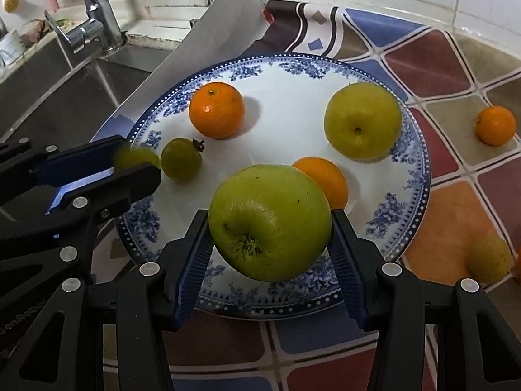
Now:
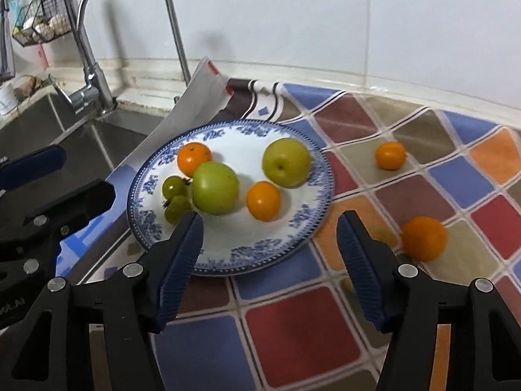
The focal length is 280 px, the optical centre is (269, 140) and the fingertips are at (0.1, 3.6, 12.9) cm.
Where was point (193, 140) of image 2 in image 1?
[216, 79]
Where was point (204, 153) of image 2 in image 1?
[230, 99]
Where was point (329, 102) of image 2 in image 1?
[410, 39]
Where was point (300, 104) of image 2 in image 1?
[367, 38]
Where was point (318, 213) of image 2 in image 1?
[413, 213]
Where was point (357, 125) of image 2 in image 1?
[444, 75]
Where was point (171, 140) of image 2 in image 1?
[184, 80]
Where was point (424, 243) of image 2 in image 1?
out of view
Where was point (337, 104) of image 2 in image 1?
[420, 43]
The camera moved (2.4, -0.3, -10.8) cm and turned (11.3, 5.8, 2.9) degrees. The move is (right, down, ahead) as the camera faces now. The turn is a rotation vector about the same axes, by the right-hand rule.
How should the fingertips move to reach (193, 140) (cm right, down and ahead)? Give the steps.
Match in image 1: (216, 79)
Lens distortion: small
Corrected for the turn = (216, 79) rotated by (-11.3, -5.8, -2.9) degrees = (186, 138)
Disparity in x = 186 − 193 = -7 px, too small to triangulate
Depth ≈ 35.3 cm
Right of the camera ≈ -9.9 cm
Down from the camera ≈ 0.0 cm
Offset = (right, down, depth) − fingertips = (-9.9, 0.0, 35.3) − (0.1, 3.6, 12.9) = (-10.0, -3.6, 22.4) cm
Between the fingers? no
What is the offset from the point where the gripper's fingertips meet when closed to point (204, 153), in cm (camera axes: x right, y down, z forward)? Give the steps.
Match in image 1: (230, 99)
Lens distortion: small
Corrected for the turn = (230, 99) rotated by (-11.3, -5.8, -2.9) degrees = (200, 157)
Disparity in x = 200 − 204 = -4 px, too small to triangulate
Depth ≈ 29.7 cm
Right of the camera ≈ -7.1 cm
Down from the camera ≈ 1.5 cm
Offset = (right, down, depth) − fingertips = (-7.1, 1.5, 29.7) − (0.1, 3.6, 12.9) = (-7.2, -2.1, 16.8) cm
Between the fingers? no
